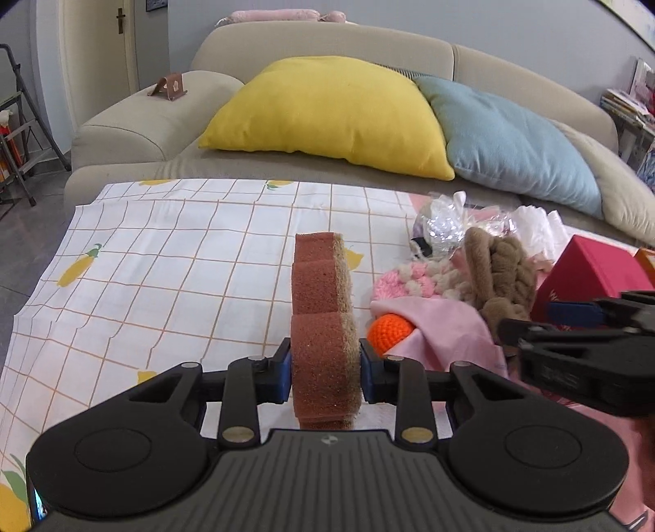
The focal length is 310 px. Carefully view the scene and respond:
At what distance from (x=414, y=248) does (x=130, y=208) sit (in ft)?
1.309

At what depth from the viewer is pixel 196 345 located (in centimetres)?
24.8

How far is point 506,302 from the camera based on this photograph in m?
0.224

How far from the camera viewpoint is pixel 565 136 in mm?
590

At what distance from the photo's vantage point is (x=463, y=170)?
17.91 inches

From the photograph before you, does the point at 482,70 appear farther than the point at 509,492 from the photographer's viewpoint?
Yes

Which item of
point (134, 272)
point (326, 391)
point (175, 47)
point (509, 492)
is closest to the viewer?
point (509, 492)

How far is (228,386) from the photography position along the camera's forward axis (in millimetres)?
81

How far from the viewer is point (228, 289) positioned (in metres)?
0.295

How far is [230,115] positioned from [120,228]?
0.278 m

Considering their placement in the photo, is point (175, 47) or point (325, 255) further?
point (175, 47)

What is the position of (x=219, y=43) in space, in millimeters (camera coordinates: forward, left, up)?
(874, 427, 893)

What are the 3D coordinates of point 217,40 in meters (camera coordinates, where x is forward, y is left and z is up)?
(0.870, 0.436, 0.909)

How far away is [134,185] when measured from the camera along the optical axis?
1.417 feet

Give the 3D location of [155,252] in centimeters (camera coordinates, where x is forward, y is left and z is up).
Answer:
(32.4, 20.9, 2.6)

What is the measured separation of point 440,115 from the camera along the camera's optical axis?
519 millimetres

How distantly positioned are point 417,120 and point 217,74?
81.2 cm

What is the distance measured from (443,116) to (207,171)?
458 millimetres

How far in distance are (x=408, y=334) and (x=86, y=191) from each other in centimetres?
69.9

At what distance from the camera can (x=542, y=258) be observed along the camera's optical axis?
333 millimetres

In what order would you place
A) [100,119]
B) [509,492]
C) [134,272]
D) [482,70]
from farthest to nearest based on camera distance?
1. [482,70]
2. [100,119]
3. [134,272]
4. [509,492]

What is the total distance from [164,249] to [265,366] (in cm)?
29.1

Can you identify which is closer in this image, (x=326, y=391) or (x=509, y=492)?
(x=509, y=492)
